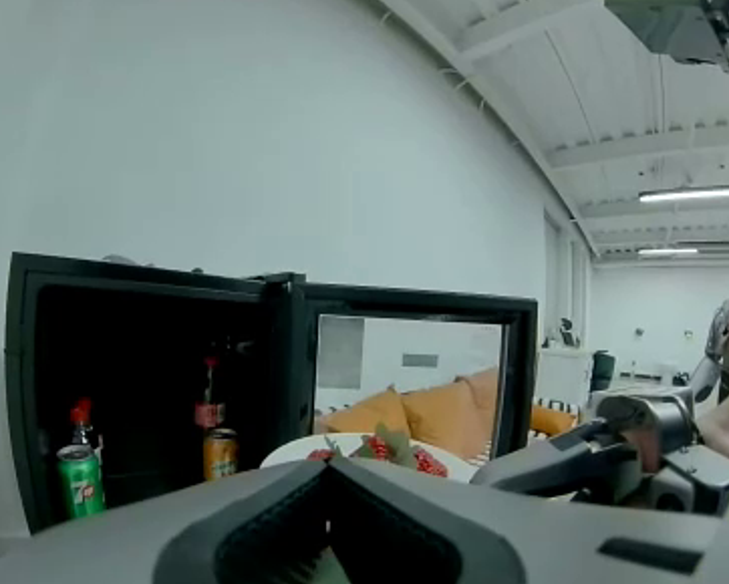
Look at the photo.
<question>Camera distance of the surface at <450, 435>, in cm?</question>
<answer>44.7</answer>
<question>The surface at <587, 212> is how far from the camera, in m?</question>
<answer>3.649</answer>
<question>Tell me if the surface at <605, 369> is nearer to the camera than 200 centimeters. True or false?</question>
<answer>False.</answer>
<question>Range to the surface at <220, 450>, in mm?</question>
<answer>422</answer>
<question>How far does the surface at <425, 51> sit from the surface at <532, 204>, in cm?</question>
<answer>178.5</answer>
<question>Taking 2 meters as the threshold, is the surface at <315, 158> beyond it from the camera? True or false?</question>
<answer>False.</answer>
